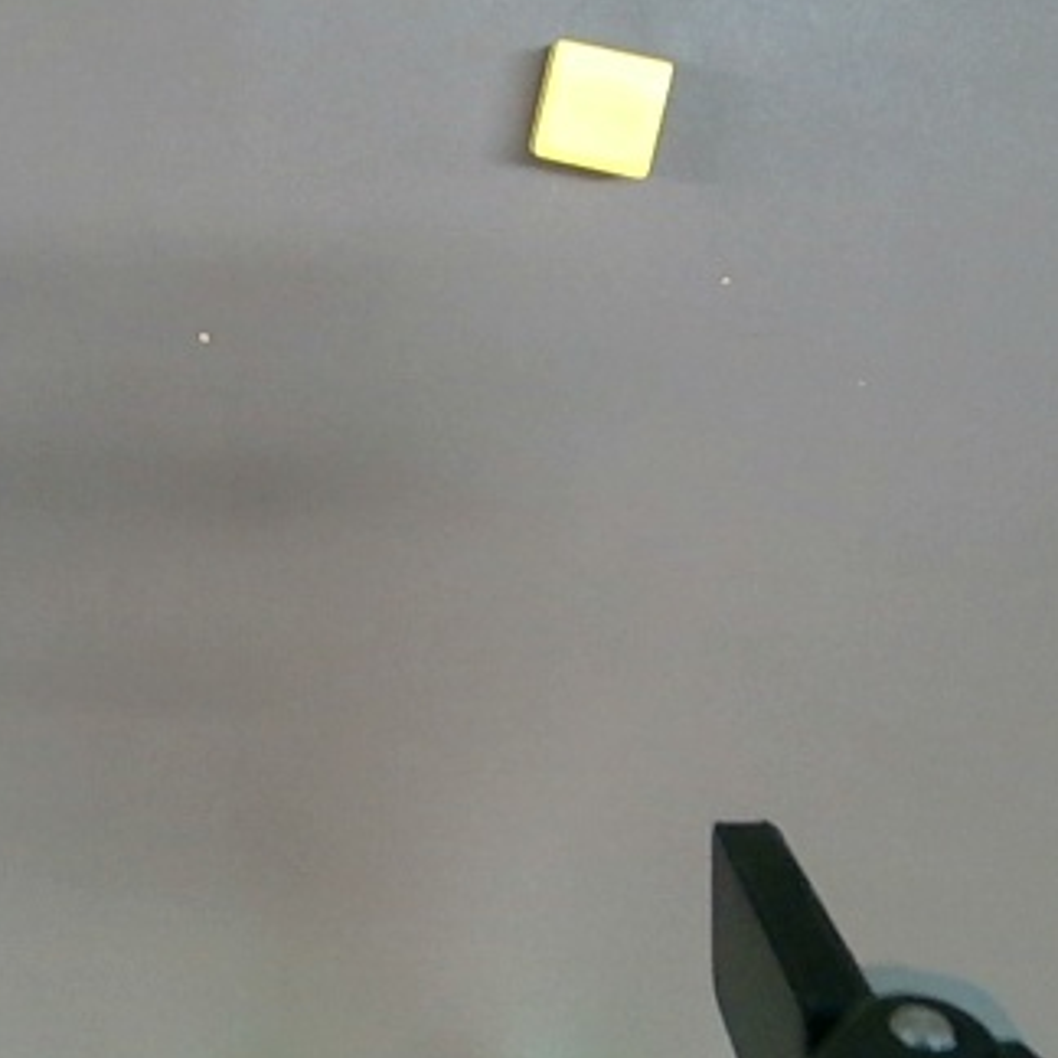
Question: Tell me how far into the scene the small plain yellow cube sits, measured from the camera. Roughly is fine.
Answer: 0.53 meters

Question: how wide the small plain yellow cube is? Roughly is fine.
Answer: 0.05 meters

